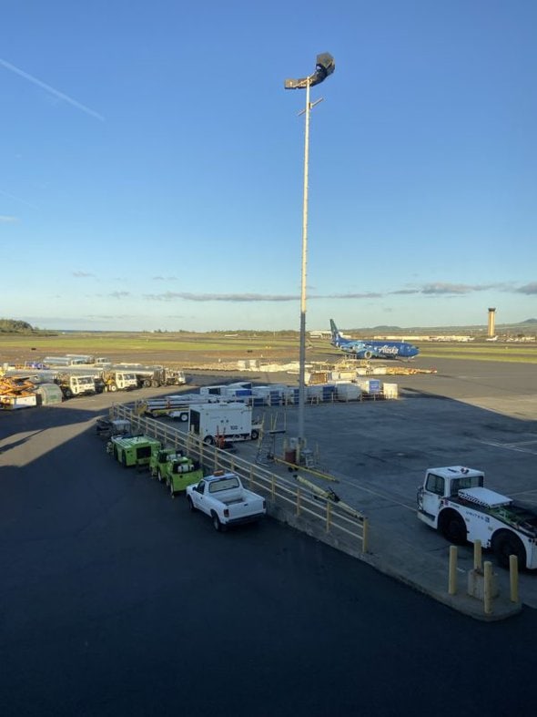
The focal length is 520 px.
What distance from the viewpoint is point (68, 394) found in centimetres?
5519

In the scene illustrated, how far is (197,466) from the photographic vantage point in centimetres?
2441

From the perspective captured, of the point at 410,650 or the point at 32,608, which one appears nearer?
the point at 410,650

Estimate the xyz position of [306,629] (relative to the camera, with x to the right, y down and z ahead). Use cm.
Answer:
(80, 576, 1105)

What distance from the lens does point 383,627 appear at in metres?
11.1

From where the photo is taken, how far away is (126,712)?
850cm

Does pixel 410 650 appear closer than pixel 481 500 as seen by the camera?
Yes

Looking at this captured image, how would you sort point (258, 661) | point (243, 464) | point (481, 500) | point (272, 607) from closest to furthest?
point (258, 661)
point (272, 607)
point (481, 500)
point (243, 464)

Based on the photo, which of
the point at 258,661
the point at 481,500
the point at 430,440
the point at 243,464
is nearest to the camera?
the point at 258,661

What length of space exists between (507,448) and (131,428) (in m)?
23.0

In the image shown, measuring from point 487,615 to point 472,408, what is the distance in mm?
37144

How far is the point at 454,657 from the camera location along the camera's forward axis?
10.0 metres

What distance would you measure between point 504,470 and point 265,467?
11.6 meters

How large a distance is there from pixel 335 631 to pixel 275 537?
579cm

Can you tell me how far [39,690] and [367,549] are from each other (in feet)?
29.3

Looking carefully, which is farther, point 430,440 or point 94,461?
point 430,440

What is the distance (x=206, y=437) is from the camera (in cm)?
3091

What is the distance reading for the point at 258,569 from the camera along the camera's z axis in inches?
555

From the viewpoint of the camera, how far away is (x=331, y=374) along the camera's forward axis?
65062mm

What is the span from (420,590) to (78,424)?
3156cm

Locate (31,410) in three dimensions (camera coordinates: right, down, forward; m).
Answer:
(-21.21, 4.64, 46.41)

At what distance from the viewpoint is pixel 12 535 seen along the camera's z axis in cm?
1692

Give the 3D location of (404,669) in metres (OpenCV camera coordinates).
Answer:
(2.53, 5.76, 9.62)
